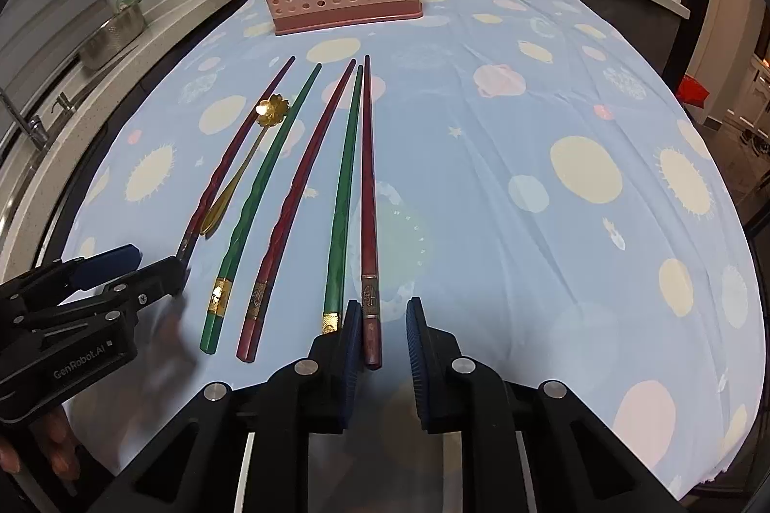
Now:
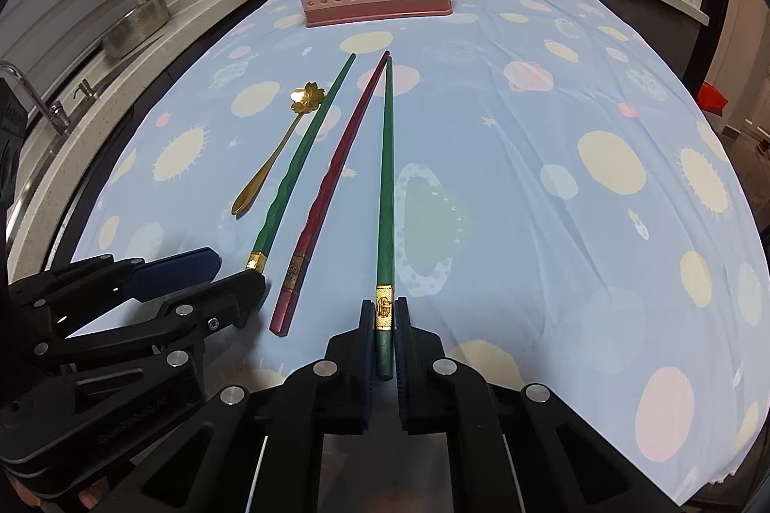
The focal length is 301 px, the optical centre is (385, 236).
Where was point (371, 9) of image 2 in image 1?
[339, 15]
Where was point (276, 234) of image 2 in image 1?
[240, 260]
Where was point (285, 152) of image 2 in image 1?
[249, 170]
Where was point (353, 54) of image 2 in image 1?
[319, 64]
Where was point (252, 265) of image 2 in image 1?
[217, 291]
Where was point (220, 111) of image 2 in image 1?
[188, 127]
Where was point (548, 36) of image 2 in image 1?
[522, 37]
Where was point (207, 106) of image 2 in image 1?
[176, 122]
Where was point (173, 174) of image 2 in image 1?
[144, 194]
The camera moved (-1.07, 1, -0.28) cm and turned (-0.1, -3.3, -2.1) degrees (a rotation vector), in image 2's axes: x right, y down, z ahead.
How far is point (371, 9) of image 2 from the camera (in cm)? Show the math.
Match in image 1: (339, 15)
Lens distortion: too large to triangulate
Depth by eye ≈ 27.9 cm
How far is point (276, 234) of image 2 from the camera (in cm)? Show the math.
Match in image 1: (240, 260)
Lens distortion: too large to triangulate
Depth by eye ≈ 15.4 cm
